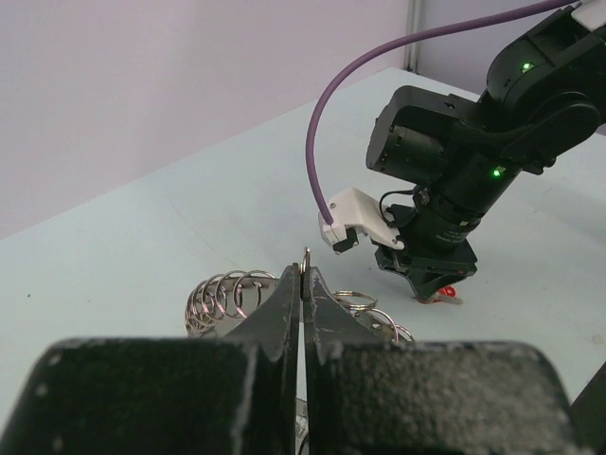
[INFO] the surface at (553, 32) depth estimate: 252 mm.
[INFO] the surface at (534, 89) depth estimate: 242 mm.
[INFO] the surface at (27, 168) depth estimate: 593 mm.
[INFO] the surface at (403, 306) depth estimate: 443 mm.
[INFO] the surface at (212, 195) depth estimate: 649 mm.
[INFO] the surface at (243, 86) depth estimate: 751 mm.
